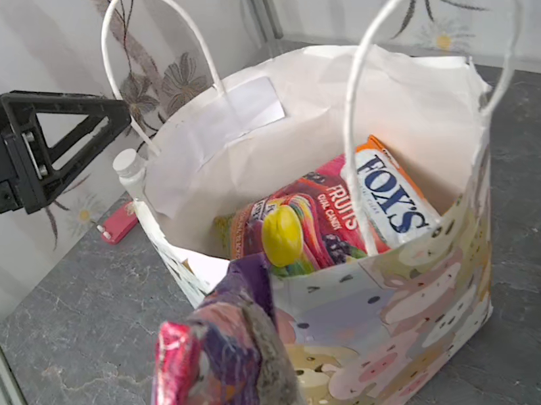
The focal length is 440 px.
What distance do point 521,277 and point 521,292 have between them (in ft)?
0.047

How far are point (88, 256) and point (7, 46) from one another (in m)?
0.319

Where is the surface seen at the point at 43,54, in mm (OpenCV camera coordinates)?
(-336, -210, 610)

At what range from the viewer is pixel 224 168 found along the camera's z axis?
1.274ft

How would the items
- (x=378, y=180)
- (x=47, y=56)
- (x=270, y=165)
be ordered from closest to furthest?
(x=378, y=180), (x=270, y=165), (x=47, y=56)

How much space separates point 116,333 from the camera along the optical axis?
0.566 meters

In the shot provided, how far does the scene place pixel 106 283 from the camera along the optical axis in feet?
2.056

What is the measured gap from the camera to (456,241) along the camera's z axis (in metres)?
0.250

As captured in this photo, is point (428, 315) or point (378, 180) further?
point (378, 180)

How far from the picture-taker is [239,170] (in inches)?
15.46

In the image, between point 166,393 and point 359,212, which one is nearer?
point 166,393

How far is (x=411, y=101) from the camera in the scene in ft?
1.081

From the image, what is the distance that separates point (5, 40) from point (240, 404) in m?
0.641

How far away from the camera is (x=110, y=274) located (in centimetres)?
63.7

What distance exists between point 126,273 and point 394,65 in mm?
458

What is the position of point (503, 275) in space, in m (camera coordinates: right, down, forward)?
(0.206, 0.065, 0.488)

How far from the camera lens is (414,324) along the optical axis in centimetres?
27.8
